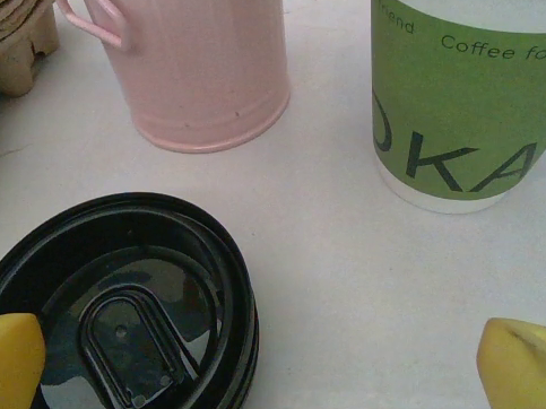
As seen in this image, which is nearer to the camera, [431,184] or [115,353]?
[115,353]

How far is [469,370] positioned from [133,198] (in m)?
0.130

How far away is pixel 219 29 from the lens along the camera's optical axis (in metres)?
0.173

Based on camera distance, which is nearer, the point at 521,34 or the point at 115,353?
the point at 521,34

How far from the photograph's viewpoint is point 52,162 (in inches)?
9.12

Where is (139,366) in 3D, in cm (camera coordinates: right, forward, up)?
(-4.1, 13.9, -5.0)

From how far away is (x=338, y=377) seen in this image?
157 millimetres

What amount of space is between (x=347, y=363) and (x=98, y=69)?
23.2 cm

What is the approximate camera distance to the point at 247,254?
189 mm

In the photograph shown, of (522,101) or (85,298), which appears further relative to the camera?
(85,298)

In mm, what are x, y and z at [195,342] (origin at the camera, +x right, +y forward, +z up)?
(-25, 145, -44)

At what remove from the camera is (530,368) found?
82mm

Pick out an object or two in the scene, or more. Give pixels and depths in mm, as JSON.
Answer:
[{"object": "white-rimmed green paper cup", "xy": [484, 78], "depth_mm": 126}]

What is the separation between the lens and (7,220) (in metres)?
0.210

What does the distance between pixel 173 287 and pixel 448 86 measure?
0.365 ft

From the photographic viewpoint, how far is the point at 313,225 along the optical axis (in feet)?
0.639

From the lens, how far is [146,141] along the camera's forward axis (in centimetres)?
23.4

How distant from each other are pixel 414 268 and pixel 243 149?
0.326ft
